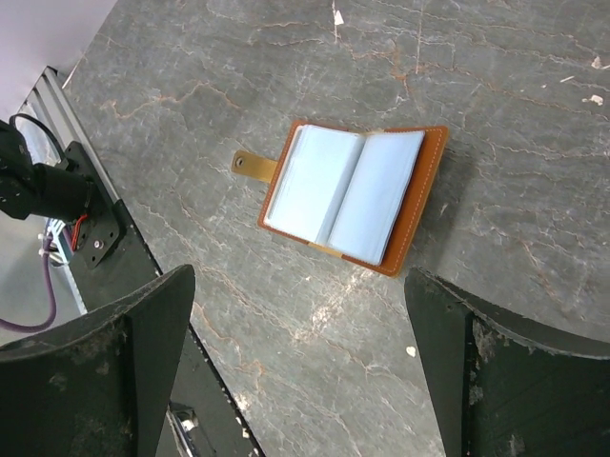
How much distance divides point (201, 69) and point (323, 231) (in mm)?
265

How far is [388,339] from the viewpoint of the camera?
27.1 cm

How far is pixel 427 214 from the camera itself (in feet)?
0.898

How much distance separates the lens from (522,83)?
0.848 feet

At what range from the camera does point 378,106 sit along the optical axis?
0.310 m

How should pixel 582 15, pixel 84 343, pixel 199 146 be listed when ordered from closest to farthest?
pixel 84 343
pixel 582 15
pixel 199 146

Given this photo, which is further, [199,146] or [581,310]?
[199,146]

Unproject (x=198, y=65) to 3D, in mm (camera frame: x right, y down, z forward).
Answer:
(-123, -193, 435)

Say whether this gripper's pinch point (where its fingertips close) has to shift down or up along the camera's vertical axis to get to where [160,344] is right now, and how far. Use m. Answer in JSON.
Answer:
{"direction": "down", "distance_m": 0.018}

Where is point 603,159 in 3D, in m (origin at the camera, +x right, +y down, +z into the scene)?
(0.185, -0.043, 0.228)

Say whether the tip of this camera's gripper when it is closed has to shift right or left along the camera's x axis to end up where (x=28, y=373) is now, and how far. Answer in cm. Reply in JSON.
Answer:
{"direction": "left", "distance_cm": 4.2}

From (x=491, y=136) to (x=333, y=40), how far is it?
0.174 metres

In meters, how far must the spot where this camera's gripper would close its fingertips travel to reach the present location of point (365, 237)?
0.122

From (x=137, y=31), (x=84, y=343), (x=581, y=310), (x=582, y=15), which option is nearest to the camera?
(x=84, y=343)

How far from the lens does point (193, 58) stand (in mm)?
441

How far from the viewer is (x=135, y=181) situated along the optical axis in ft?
1.483

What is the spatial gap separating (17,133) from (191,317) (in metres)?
0.279

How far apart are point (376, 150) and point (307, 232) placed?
85 mm

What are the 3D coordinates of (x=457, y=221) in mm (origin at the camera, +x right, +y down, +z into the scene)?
(109, -6, 263)

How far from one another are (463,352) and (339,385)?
0.670 ft

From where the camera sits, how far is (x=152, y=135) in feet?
1.484

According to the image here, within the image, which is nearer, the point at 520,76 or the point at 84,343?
the point at 84,343

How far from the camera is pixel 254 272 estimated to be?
0.340 meters

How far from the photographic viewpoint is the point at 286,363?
1.009ft

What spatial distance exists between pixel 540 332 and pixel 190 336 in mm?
333

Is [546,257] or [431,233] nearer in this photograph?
[546,257]

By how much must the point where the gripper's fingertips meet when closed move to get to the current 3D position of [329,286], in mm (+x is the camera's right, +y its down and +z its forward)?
(23, 28, 152)
